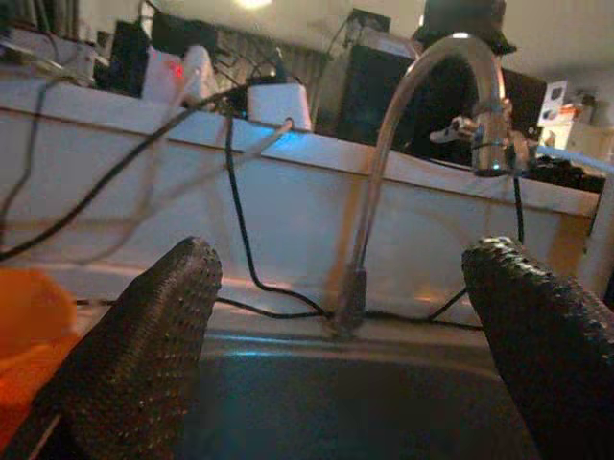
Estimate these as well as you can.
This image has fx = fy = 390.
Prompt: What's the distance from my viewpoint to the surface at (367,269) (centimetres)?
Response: 53.5 centimetres.

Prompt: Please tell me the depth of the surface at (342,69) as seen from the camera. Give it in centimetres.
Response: 59.0 centimetres.

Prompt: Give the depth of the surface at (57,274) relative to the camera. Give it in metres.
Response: 0.433 metres.

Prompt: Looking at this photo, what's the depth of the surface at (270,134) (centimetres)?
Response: 43.2 centimetres.

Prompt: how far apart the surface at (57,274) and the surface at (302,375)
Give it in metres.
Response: 0.298 metres.

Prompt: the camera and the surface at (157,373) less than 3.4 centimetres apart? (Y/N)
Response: N.

